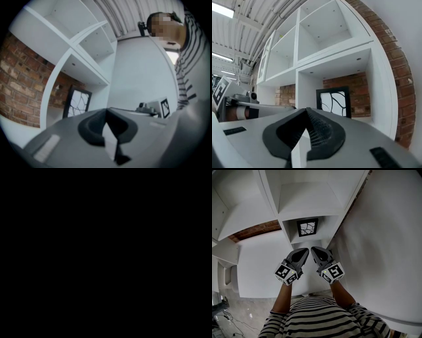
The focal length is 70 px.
<question>what is distance of point (317,12) to the camera</question>
<answer>263 millimetres</answer>
<question>In terms of depth, which comes first from the camera: point (256,48) or the brick wall at (360,90)?</question>
<answer>The brick wall at (360,90)</answer>
<question>Is point (292,112) further back in the scene than point (342,72)?</question>
<answer>No</answer>
